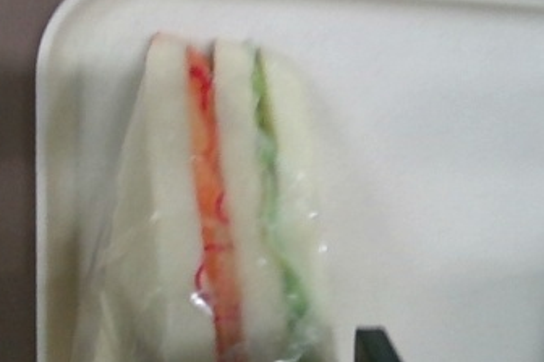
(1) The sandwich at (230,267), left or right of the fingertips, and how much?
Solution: 0.3 centimeters right
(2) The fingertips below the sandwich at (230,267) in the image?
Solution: yes
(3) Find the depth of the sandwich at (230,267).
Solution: 16.2 centimeters
